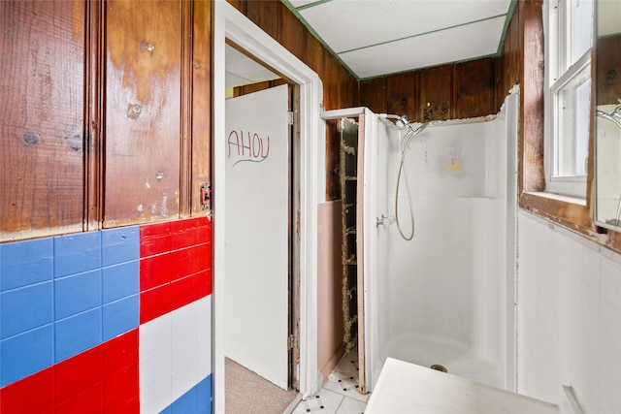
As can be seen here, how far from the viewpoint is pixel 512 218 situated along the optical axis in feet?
5.09

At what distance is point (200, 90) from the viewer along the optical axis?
1027mm

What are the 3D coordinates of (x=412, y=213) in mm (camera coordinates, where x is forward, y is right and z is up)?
(2268, 764, -51)

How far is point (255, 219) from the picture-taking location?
191cm

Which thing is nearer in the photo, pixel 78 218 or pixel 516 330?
pixel 78 218

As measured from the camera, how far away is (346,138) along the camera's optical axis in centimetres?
219

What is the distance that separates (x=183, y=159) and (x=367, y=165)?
1091 mm

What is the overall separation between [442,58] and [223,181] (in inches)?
71.8

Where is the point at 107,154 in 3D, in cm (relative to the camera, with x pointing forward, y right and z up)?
(78, -52, 13)

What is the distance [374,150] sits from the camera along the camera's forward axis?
183 cm

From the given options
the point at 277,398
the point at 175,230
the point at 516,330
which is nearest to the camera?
the point at 175,230

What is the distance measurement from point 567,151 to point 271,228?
1418 millimetres

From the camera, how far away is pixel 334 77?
207 centimetres

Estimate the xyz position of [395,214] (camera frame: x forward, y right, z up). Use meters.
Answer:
(2.28, 0.64, -0.06)

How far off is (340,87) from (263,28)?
0.91m

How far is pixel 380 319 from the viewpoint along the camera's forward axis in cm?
203

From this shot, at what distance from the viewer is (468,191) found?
2127 mm

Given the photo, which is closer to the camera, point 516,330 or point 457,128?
point 516,330

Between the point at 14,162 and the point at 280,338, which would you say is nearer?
the point at 14,162

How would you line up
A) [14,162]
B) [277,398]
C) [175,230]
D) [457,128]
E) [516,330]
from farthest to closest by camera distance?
[457,128]
[277,398]
[516,330]
[175,230]
[14,162]

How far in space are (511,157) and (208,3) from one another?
4.99 feet

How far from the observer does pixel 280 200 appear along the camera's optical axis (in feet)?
5.85

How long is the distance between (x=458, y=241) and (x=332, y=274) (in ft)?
3.06
